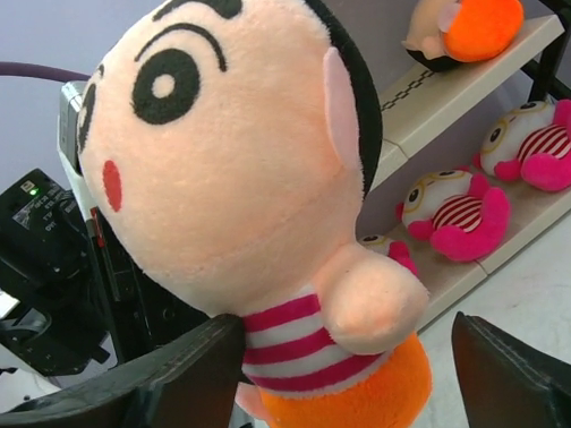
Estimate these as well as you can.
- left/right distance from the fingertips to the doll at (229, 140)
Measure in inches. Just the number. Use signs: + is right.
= -1.1
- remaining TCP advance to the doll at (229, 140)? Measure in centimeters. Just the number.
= 1.7
